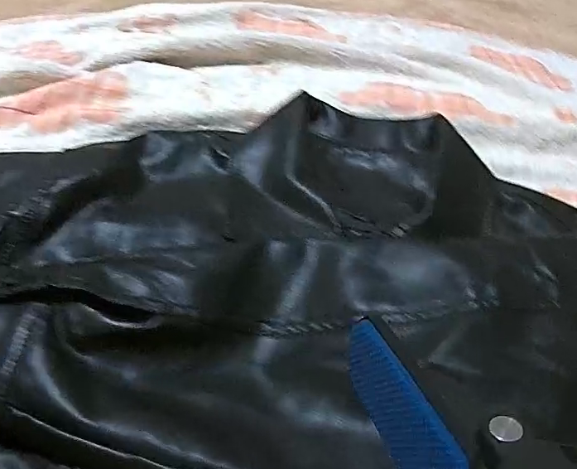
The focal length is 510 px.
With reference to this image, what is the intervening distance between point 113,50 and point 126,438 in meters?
0.396

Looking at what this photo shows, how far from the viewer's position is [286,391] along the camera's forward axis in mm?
248

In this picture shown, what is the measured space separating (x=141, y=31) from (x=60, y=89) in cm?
13.7

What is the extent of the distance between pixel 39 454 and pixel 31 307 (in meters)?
0.079

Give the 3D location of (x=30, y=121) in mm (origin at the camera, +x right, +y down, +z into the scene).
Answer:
(-232, -102, 409)

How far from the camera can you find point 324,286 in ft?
0.917

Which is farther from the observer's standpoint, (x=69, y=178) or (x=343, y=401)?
(x=69, y=178)

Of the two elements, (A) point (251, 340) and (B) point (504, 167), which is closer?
(A) point (251, 340)

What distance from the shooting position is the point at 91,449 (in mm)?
210

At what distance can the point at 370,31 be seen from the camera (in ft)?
1.776

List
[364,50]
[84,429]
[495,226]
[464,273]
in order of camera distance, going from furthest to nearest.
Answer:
[364,50] > [495,226] > [464,273] > [84,429]

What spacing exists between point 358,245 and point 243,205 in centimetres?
8.5

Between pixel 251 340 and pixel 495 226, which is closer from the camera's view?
pixel 251 340

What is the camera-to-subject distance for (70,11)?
60.0 centimetres

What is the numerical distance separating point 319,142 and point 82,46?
0.301 metres

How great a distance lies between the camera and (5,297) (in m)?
0.236

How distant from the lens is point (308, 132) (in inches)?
14.59

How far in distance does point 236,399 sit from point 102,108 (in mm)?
299

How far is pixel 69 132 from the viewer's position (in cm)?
40.3

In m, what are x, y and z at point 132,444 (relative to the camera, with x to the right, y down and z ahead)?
(-0.066, 0.099, 0.213)

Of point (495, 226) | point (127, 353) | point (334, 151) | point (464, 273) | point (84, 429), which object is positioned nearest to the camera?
point (84, 429)

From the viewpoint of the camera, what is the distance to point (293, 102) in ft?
1.270

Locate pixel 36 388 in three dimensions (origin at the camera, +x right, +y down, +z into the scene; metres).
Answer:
(-0.116, 0.078, 0.215)
